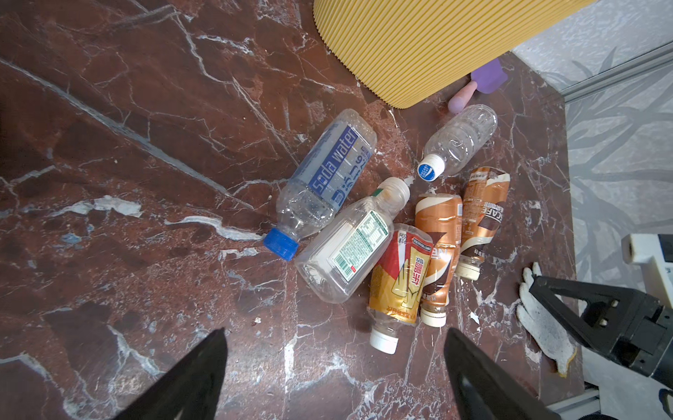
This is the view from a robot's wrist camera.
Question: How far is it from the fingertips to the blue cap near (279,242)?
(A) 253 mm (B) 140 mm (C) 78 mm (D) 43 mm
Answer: B

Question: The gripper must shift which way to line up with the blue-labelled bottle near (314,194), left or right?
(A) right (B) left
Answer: B

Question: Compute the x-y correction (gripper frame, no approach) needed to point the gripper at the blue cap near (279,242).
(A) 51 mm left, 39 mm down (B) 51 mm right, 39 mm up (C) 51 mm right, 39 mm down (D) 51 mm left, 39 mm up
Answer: A

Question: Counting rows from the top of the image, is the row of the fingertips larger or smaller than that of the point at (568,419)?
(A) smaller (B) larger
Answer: A

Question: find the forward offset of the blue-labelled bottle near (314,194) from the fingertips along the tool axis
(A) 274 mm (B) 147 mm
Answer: B

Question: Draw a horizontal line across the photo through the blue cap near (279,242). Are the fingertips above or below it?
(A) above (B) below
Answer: B

